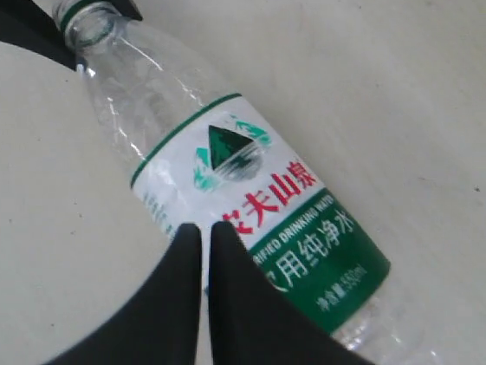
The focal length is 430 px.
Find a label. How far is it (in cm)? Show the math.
Position in the image: (223, 167)
Opposite edges: (173, 131), (341, 323)
Size in pixels = √((341 − 173)² + (323 − 131)²) = 255 px
True size ≈ 9.2 cm
Distance = focal length × true size ÷ size in pixels = 430 × 9.2 ÷ 255 = 15.5 cm
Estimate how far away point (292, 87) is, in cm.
21.9
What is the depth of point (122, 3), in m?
0.211
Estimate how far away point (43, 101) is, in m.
0.257
